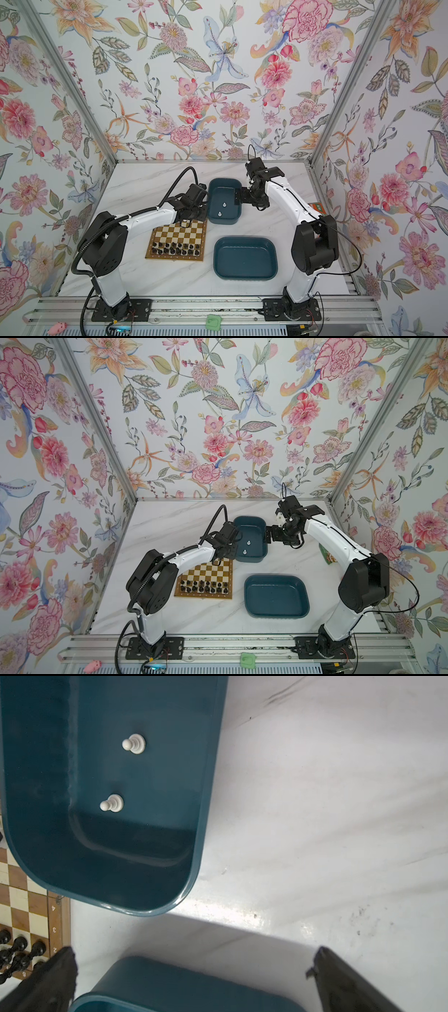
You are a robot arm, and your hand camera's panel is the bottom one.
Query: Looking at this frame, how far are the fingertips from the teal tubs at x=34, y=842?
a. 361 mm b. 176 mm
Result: b
